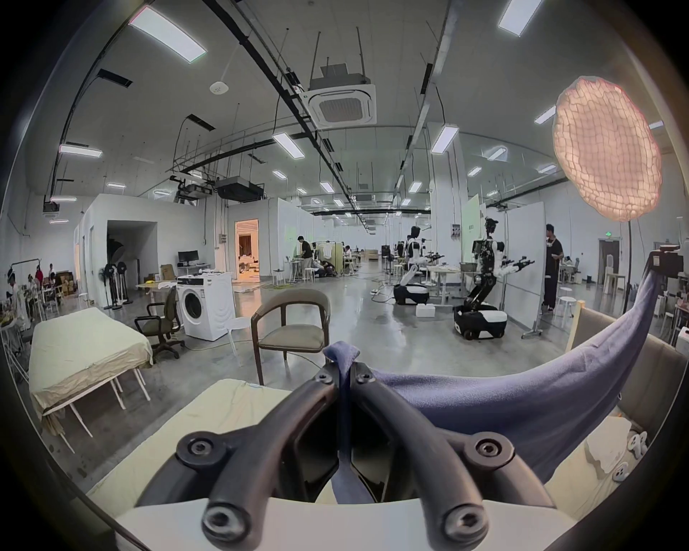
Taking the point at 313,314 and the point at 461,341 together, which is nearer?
the point at 461,341

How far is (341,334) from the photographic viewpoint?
269.1 cm

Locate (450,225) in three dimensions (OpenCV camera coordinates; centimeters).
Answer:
(305.0, -145.8, 529.1)

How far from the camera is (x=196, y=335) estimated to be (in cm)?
221.4

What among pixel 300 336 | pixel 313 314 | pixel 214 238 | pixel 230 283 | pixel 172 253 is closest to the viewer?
pixel 300 336

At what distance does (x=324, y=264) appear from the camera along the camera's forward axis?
7.180 meters

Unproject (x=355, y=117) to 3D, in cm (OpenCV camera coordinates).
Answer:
(16.5, -253.7, 260.0)

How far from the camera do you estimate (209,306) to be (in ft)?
7.092

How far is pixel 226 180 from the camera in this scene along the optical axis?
5.330 meters

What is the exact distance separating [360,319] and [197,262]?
254.72 inches

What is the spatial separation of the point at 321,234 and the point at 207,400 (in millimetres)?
7465

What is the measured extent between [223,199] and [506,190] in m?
11.742

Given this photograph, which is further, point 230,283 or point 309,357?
point 230,283

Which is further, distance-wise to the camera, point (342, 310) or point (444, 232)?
point (444, 232)

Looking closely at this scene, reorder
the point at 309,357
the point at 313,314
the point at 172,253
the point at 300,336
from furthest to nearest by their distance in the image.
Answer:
the point at 172,253 → the point at 313,314 → the point at 309,357 → the point at 300,336

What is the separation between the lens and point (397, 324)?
293.9 centimetres

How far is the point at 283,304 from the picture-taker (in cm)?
176.3

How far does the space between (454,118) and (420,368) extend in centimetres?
668.2

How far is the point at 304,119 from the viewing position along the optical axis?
11.087 feet

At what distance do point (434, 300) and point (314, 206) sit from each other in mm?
5867

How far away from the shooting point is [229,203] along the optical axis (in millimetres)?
6895

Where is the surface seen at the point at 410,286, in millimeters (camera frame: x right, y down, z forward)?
(1304, 201, 3905)

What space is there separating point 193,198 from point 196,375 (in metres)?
7.305
